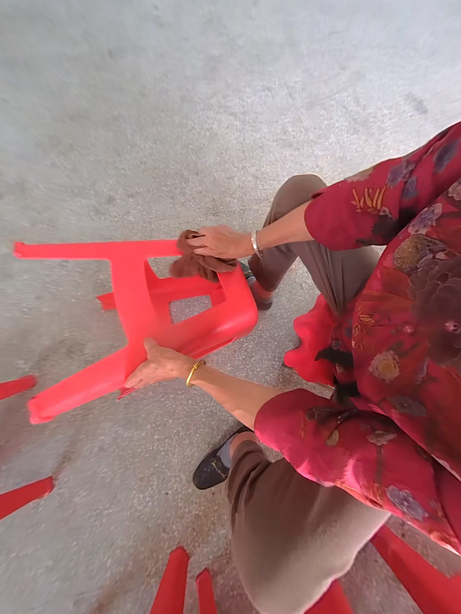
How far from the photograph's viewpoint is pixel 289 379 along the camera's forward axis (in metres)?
0.718

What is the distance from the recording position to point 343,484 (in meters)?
0.195

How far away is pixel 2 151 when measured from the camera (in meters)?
0.994

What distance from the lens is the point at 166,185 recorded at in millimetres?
953

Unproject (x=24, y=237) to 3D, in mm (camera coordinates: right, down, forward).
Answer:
(-899, -303, 858)

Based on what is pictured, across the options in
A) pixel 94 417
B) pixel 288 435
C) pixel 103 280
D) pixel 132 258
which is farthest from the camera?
pixel 103 280

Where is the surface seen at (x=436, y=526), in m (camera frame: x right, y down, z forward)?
(0.155, 0.166, 0.148)

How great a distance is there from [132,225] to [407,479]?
105.0 cm

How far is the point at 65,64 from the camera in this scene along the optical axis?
1.189m

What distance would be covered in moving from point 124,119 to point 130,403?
1414mm

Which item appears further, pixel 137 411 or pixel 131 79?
pixel 131 79

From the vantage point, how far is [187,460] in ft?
2.107

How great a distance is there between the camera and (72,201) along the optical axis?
912mm

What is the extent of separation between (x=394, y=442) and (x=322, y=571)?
188 millimetres

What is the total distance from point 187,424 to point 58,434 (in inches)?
17.04

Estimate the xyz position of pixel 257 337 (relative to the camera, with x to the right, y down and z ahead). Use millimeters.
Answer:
(104, 117, 754)

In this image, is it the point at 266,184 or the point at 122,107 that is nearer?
the point at 266,184

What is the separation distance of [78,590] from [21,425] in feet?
1.632

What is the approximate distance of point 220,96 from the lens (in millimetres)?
1133

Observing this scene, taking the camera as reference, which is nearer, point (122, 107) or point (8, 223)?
point (8, 223)

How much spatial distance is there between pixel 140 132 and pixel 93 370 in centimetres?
125.4

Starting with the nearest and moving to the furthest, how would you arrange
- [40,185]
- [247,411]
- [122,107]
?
[247,411] < [40,185] < [122,107]

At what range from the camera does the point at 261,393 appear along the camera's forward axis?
29.4 cm
